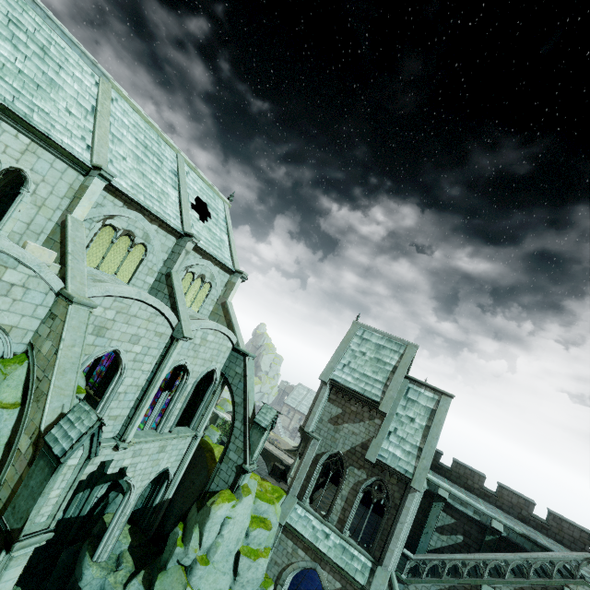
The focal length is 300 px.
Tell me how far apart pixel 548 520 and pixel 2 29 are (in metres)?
40.7

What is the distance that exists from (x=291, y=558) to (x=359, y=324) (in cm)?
1710

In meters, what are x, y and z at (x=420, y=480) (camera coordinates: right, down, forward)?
(7.92, 11.70, 18.58)

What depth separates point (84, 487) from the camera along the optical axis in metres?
22.0

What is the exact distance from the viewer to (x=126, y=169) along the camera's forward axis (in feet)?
51.5

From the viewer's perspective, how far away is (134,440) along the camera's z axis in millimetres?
15672

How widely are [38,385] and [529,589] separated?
2572cm

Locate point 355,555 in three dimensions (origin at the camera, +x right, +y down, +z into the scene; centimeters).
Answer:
(382, 1647, 1866)

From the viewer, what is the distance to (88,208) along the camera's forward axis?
13023 millimetres

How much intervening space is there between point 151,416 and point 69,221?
51.1 ft

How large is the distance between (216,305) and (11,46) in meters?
16.3

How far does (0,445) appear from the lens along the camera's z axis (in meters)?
9.31

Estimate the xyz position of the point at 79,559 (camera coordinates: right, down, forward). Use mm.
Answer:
(-12393, 15206, 16984)

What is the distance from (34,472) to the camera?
8188mm

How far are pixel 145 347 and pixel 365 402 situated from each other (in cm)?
1517

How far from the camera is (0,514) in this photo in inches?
329

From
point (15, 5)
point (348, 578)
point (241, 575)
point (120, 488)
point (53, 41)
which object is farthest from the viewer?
point (120, 488)

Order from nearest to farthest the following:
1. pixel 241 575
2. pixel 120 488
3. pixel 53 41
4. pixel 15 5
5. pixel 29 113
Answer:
1. pixel 29 113
2. pixel 15 5
3. pixel 53 41
4. pixel 241 575
5. pixel 120 488

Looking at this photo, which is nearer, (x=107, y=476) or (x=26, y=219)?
(x=26, y=219)

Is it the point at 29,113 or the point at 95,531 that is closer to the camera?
the point at 29,113

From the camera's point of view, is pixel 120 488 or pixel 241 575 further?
pixel 120 488

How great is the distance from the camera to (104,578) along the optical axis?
1598 cm

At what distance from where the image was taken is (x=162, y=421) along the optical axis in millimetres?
17641
